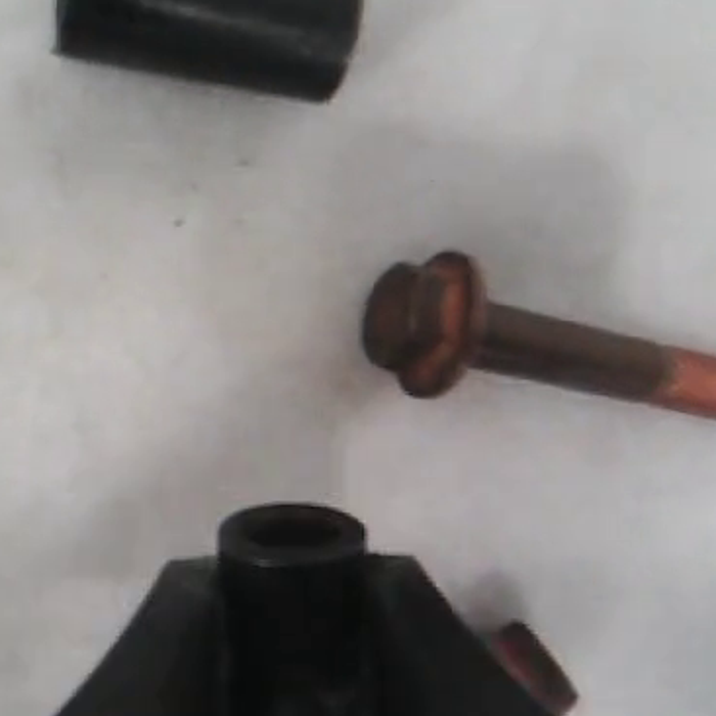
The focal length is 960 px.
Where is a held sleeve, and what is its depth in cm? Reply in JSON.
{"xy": [294, 713], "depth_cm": 10.2}
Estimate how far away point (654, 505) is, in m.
0.141
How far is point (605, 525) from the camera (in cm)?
14.0
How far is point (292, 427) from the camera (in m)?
0.124
